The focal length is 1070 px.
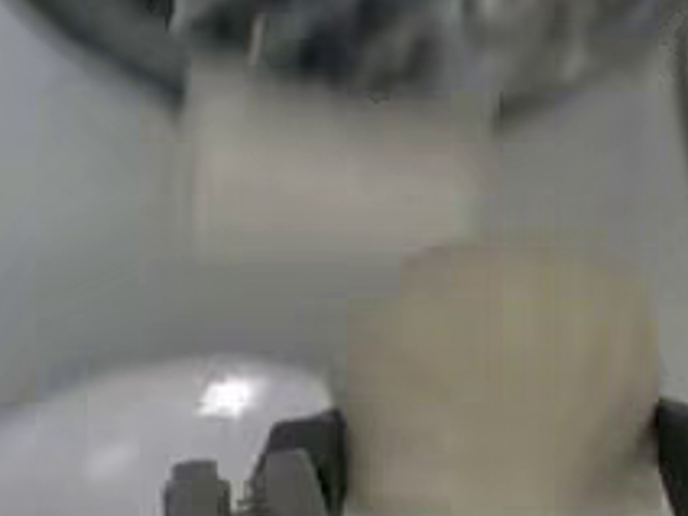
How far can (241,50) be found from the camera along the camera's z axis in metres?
0.347

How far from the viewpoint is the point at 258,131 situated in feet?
0.957

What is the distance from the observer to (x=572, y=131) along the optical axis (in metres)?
0.514

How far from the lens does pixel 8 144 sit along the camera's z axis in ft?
1.583

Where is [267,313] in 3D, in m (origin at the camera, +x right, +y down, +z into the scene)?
(-0.033, 0.024, 0.494)

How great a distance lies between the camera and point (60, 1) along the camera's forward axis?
13.28 inches

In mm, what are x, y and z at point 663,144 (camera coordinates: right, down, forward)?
(160, -57, 520)

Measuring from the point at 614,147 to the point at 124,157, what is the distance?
0.763 ft

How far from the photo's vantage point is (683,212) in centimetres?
52.0

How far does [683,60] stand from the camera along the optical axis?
52.2 cm

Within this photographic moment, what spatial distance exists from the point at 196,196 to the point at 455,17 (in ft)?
0.389

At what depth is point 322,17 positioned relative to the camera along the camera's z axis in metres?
0.352

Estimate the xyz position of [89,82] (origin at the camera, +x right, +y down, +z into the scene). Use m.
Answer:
(-0.112, -0.079, 0.488)

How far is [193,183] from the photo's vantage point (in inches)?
11.70
